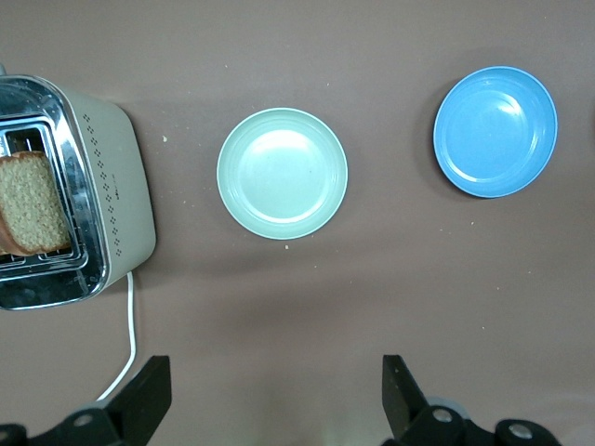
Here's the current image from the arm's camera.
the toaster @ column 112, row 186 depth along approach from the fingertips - 11.0 inches
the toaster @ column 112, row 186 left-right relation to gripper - Left
